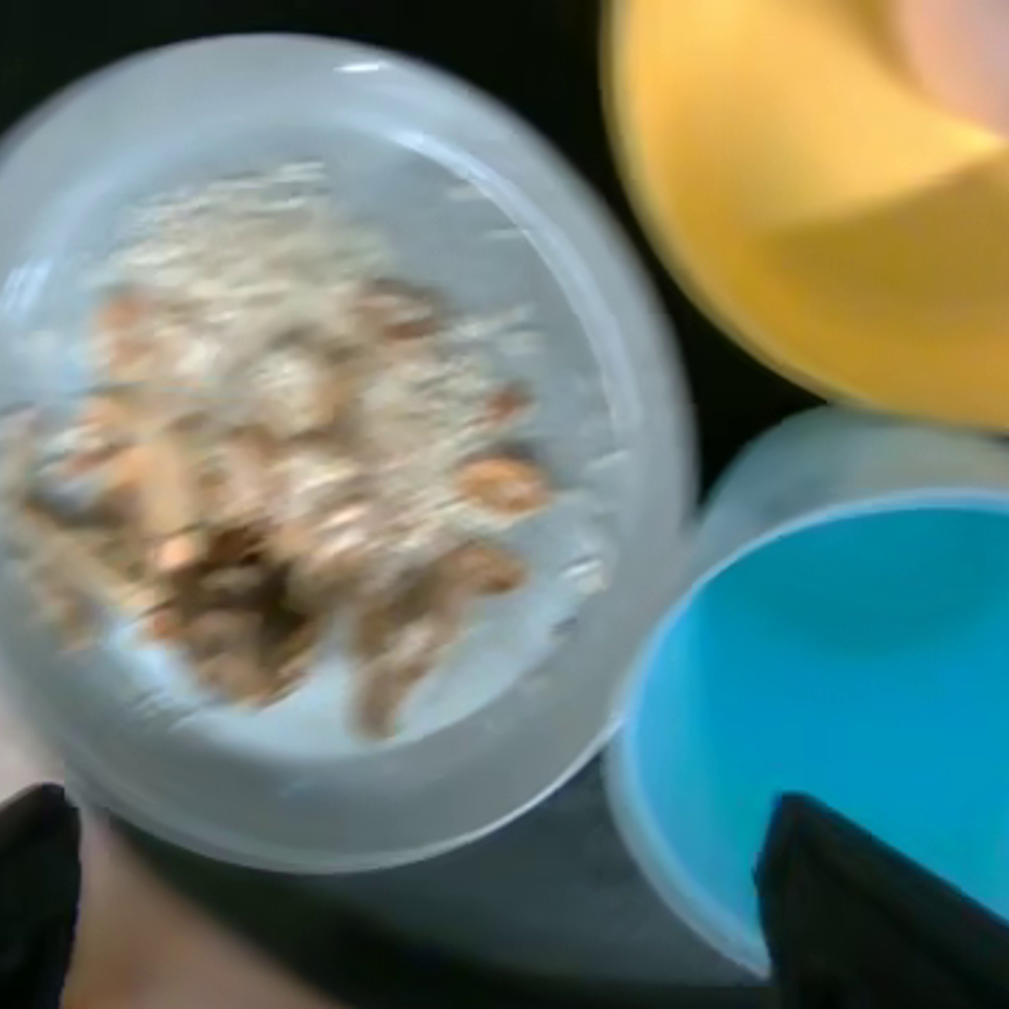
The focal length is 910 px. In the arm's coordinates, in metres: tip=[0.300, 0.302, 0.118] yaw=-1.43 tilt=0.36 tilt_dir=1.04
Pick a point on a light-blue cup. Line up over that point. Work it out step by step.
Light-blue cup: pixel (948, 657)
Where the gripper would land: (566, 557)
Offset right in the picture ≈ 0.078 m
Offset up in the picture ≈ -0.013 m
Picture right, in the arm's axes = (cos(yaw), sin(yaw)) = (cos(-1.43), sin(-1.43)) = (0.140, -0.990)
Picture up, in the arm's axes = (-sin(yaw), cos(yaw)) = (0.990, 0.140)
Move = offset right × picture right + offset up × picture up = 0.078 × (0.140, -0.990) + (-0.013) × (0.990, 0.140) = (-0.002, -0.079) m
Target = tip + move = (0.300, 0.302) + (-0.002, -0.079) = (0.298, 0.223) m
Length of the move = √((-0.002)² + (-0.079)²) = 0.079 m
Lined up to begin with (within 0.02 m)? 0.079 ≥ 0.02, so no
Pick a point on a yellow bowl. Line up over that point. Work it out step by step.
Yellow bowl: pixel (968, 278)
Where the gripper would land: (566, 557)
Offset right in the picture ≈ 0.074 m
Offset up in the picture ≈ 0.060 m
Picture right, in the arm's axes = (cos(yaw), sin(yaw)) = (cos(-1.43), sin(-1.43)) = (0.140, -0.990)
Picture up, in the arm's axes = (-sin(yaw), cos(yaw)) = (0.990, 0.140)
Move = offset right × picture right + offset up × picture up = 0.074 × (0.140, -0.990) + 0.060 × (0.990, 0.140) = (0.070, -0.065) m
Target = tip + move = (0.300, 0.302) + (0.070, -0.065) = (0.370, 0.237) m
Length of the move = √(0.070² + (-0.065)²) = 0.096 m
Lined up to begin with (within 0.02 m)? 0.096 ≥ 0.02, so no
